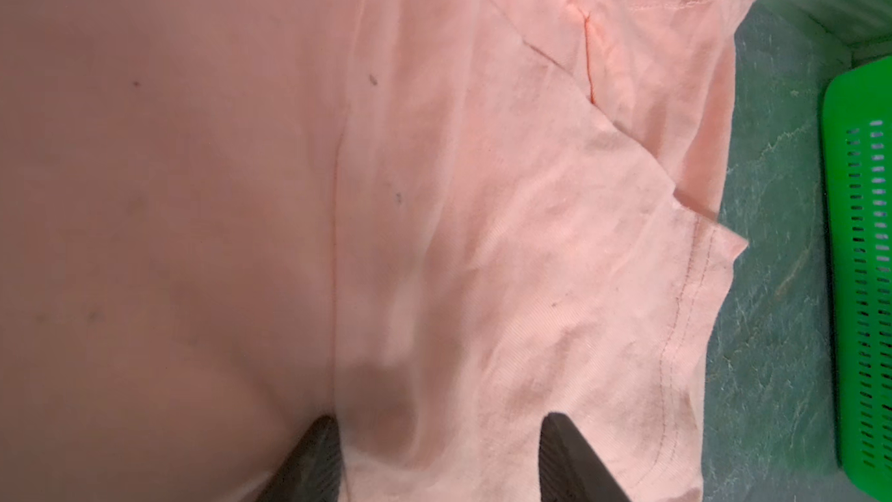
If this picture were projected onto a screen, which side would the peach cloth at (273, 114) be on for the audience in front: left or right? -> left
To tow the peach cloth at (273, 114) further from the centre of the photo, which side of it should the rope be tied to, left or right? -> left
